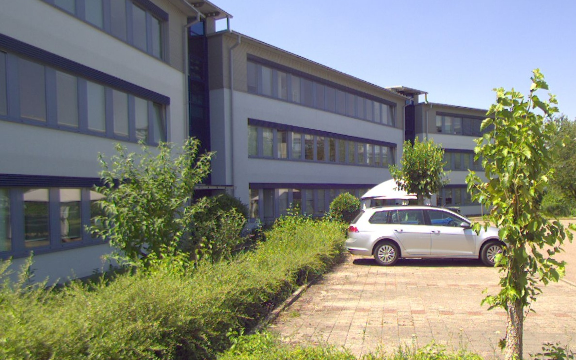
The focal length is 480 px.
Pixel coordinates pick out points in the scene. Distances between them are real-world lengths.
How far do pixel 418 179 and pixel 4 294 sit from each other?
35.6ft

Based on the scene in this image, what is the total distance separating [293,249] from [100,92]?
10004mm

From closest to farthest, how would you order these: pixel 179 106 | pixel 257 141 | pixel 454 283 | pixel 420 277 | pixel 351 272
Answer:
pixel 454 283
pixel 420 277
pixel 351 272
pixel 179 106
pixel 257 141

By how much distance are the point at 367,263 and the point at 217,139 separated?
14.4 meters

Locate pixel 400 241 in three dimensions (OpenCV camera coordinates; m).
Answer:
(2.80, 1.45, 11.49)

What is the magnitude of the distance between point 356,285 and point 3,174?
9.14 meters

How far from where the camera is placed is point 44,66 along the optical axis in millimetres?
14174

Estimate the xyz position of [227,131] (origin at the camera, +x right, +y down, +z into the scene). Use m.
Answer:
(-2.88, -2.28, 24.21)

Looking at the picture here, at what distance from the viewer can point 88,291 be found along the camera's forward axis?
1256 centimetres

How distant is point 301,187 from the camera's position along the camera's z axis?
29041mm

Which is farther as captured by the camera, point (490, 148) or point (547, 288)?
point (547, 288)

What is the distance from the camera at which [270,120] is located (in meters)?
26.8

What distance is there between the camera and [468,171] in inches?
148

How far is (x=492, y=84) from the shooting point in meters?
3.51

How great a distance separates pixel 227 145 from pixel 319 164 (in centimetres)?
790

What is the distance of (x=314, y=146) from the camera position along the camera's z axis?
30.2 m

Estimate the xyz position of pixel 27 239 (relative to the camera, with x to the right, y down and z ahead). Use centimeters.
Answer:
(-687, 156, 1379)

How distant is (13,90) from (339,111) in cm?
2165

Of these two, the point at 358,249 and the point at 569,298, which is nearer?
the point at 569,298

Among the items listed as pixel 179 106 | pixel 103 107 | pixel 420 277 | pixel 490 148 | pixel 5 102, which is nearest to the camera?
pixel 490 148

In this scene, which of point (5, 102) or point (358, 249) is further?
point (5, 102)

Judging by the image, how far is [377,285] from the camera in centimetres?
833

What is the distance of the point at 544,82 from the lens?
122 inches
